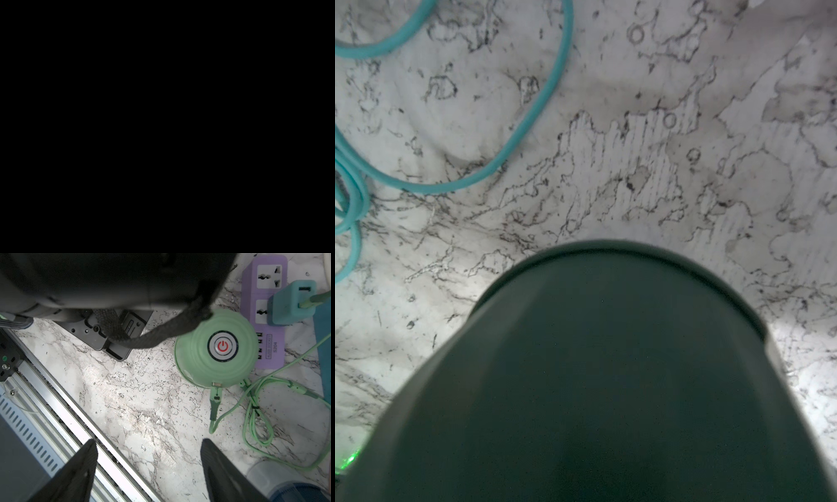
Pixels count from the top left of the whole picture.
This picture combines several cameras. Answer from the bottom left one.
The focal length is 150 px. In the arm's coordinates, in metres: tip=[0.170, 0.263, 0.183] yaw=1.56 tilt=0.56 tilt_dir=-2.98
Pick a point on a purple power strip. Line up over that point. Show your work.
Purple power strip: pixel (264, 310)
Where the gripper would land: (161, 403)
Gap right in the picture ≈ 0.158 m
Gap up in the picture ≈ 0.138 m
Picture right, in the arm's axes = (cos(yaw), sin(yaw)) = (cos(1.56), sin(1.56)) = (0.011, 1.000)
Picture up, in the arm's axes = (-sin(yaw), cos(yaw)) = (-1.000, 0.011)
Move = gap right · picture right + gap up · picture up = 0.158 · (0.011, 1.000) + 0.138 · (-1.000, 0.011) = (-0.136, 0.160) m
Goal = tip + move = (0.170, 0.263) + (-0.136, 0.160) = (0.034, 0.423) m
Distance to move = √((-0.136)² + 0.160²) = 0.210 m
Lined up already (within 0.02 m)? 0.210 ≥ 0.02, so no
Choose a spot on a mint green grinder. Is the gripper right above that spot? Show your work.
Mint green grinder: pixel (217, 350)
Where the gripper would land: (161, 403)
Gap right in the picture ≈ 0.061 m
Gap up in the picture ≈ 0.069 m
Picture right, in the arm's axes = (cos(yaw), sin(yaw)) = (cos(1.56), sin(1.56)) = (0.011, 1.000)
Picture up, in the arm's axes = (-sin(yaw), cos(yaw)) = (-1.000, 0.011)
Move = gap right · picture right + gap up · picture up = 0.061 · (0.011, 1.000) + 0.069 · (-1.000, 0.011) = (-0.068, 0.062) m
Goal = tip + move = (0.170, 0.263) + (-0.068, 0.062) = (0.102, 0.325) m
Distance to move = √((-0.068)² + 0.062²) = 0.092 m
Lined up (within 0.02 m)? 0.092 ≥ 0.02, so no
